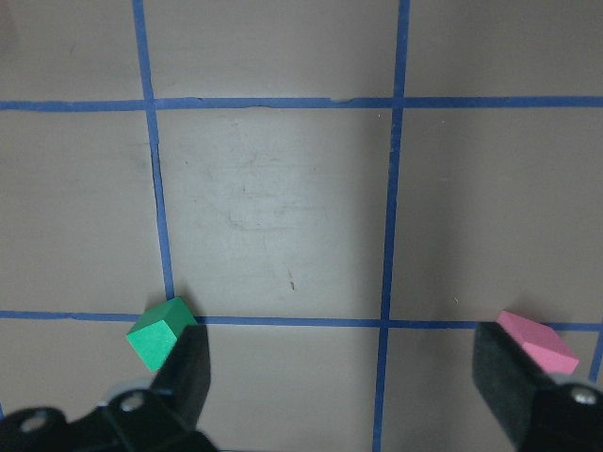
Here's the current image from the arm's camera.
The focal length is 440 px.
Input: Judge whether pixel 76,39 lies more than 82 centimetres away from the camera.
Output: nope
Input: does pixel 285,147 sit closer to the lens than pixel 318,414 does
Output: yep
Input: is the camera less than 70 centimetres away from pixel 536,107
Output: yep
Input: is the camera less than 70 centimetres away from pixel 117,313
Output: yep
